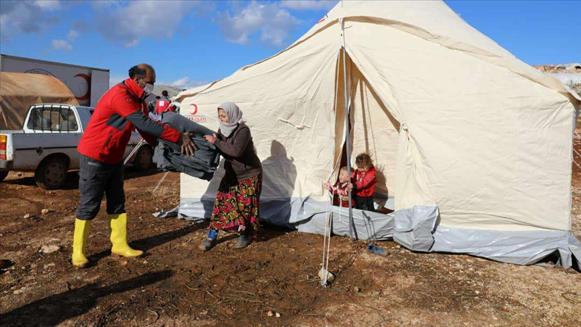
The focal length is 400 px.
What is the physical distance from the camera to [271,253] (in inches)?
172

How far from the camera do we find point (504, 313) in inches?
123

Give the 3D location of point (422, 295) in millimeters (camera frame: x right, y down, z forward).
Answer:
(1120, 1120, 3408)

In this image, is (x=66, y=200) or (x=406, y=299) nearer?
(x=406, y=299)

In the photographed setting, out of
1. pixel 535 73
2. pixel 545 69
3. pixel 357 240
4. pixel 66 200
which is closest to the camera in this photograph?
pixel 535 73

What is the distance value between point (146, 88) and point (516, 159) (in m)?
3.86

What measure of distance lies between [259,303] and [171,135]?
1.76 meters

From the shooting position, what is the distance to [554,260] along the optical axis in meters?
4.11

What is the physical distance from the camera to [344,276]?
12.5ft

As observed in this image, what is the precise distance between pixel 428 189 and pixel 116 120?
3219 mm

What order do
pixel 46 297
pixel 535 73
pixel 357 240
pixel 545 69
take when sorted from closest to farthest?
pixel 46 297 → pixel 535 73 → pixel 357 240 → pixel 545 69

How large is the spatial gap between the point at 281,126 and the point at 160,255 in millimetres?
2062

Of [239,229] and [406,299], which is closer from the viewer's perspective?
[406,299]

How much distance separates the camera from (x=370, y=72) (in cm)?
462

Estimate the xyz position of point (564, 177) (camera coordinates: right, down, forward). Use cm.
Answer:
(269, 14, 395)

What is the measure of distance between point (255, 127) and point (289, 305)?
8.05ft

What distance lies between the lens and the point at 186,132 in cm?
438

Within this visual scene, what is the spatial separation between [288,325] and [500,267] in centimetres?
233

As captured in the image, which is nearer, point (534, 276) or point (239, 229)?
point (534, 276)

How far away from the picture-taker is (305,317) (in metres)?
3.08

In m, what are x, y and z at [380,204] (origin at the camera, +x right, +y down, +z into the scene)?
(1.31, 0.60, 5.88)

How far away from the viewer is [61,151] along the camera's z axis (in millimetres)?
7395

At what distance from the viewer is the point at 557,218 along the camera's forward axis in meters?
3.97
